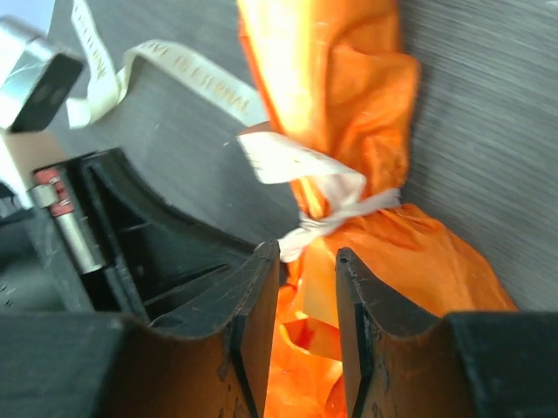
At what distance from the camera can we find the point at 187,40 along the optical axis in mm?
301

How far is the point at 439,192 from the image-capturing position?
7.92 inches

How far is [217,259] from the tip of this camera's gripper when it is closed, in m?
0.08

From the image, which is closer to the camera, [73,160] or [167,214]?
[73,160]

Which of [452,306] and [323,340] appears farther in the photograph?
[323,340]

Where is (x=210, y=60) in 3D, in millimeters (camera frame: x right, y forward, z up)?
(-51, 289, 112)

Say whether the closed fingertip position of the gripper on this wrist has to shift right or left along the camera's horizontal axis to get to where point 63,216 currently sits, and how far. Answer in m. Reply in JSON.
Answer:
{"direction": "left", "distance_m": 0.104}

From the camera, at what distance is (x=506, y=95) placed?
17.9cm

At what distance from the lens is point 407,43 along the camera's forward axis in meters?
0.20

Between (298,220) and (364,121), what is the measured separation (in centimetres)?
9.0

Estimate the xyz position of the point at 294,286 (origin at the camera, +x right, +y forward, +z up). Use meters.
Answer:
(0.008, 0.201, -0.042)

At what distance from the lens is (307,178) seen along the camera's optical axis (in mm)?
182

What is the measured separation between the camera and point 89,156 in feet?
0.59

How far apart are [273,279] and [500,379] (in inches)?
4.06

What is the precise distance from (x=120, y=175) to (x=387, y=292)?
14.8 cm

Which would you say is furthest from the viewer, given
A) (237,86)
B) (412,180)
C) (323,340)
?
(237,86)

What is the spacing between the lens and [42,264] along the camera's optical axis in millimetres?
181

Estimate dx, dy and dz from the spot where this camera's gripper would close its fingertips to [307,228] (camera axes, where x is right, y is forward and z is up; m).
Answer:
(0.004, 0.048, 0.007)

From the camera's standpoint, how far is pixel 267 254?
0.13 metres

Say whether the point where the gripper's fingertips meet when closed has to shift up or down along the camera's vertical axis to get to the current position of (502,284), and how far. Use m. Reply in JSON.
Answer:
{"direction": "down", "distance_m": 0.022}

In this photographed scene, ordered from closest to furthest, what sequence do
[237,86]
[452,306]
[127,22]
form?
[452,306] → [237,86] → [127,22]

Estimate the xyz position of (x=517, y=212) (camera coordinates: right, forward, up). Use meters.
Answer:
(0.121, 0.180, -0.002)

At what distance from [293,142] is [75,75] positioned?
114mm

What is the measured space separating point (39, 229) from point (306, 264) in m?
0.12

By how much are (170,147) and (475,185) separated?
236 millimetres

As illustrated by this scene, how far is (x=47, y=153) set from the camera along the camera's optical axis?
7.39 inches

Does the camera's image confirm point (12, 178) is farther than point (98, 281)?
No
